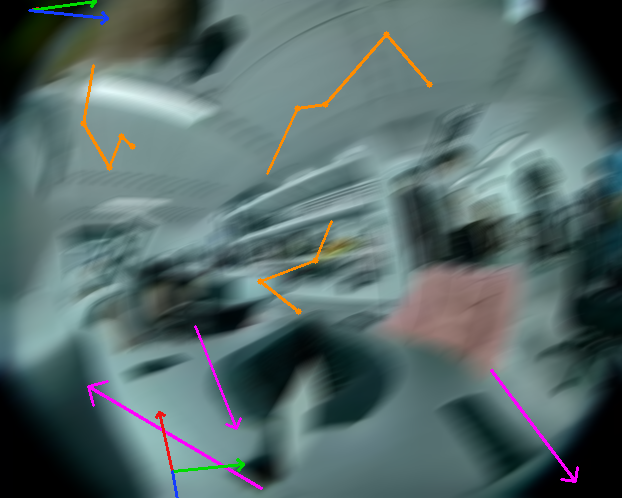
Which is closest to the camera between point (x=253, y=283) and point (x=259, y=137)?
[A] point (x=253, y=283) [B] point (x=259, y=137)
A
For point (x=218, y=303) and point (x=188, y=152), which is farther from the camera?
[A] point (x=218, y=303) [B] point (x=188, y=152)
B
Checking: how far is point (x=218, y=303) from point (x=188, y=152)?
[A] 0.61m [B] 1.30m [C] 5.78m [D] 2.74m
D
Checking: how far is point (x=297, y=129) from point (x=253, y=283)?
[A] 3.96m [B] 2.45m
B
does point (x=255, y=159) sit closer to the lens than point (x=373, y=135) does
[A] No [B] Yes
A
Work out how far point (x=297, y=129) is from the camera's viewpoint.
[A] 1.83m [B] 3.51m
A
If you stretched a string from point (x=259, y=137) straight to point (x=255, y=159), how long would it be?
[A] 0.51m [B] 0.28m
A
